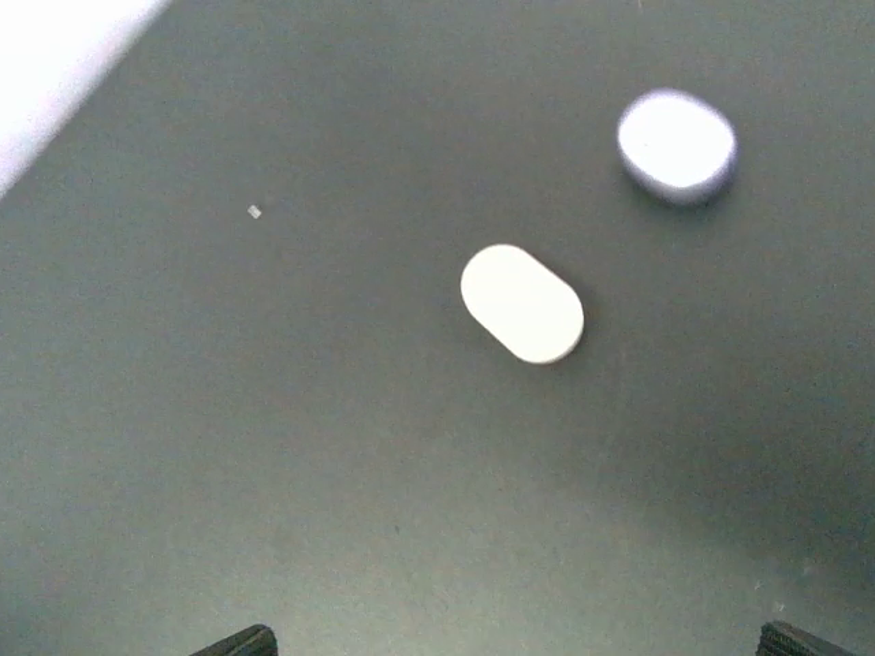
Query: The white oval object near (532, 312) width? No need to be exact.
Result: The real width of the white oval object near (532, 312) is roughly 4 centimetres.
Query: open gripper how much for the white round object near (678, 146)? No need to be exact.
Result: To fit around the white round object near (678, 146), the fingers should spread 6 centimetres.
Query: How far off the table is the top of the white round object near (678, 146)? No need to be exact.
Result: The top of the white round object near (678, 146) is 3 centimetres above the table.
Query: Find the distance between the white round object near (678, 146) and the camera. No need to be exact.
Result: Seen from the camera, the white round object near (678, 146) lies at a depth of 29 centimetres.
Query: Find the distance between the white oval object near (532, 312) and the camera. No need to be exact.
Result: Relative to the camera, the white oval object near (532, 312) sits at a depth of 28 centimetres.
